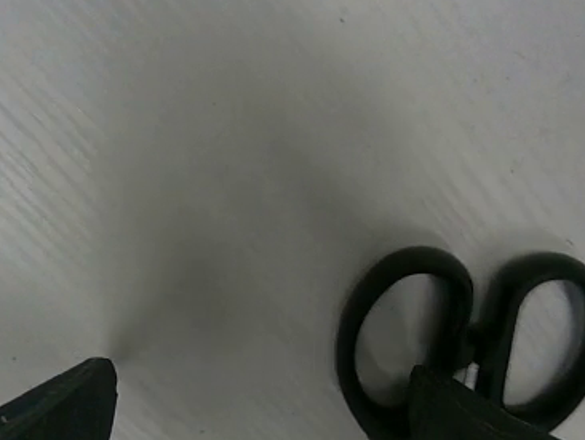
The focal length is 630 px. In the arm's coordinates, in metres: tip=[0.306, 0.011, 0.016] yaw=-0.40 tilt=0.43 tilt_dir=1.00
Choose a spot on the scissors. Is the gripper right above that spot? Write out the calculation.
Scissors: pixel (464, 341)
Going straight down, the gripper lands at: (257, 362)
Offset right in the picture: about 0.048 m
Offset up in the picture: about 0.008 m
Picture right, in the arm's axes = (cos(yaw), sin(yaw)) = (cos(-0.40), sin(-0.40)) = (0.921, -0.389)
Picture up, in the arm's axes = (-sin(yaw), cos(yaw)) = (0.389, 0.921)
Move = offset right * picture right + offset up * picture up = 0.048 * (0.921, -0.389) + 0.008 * (0.389, 0.921) = (0.047, -0.011) m
New position = tip + move = (0.306, 0.011) + (0.047, -0.011) = (0.353, 0.000) m
Distance to move = sqrt(0.047^2 + (-0.011)^2) = 0.048 m
Lined up (within 0.02 m)? 0.048 >= 0.02, so no
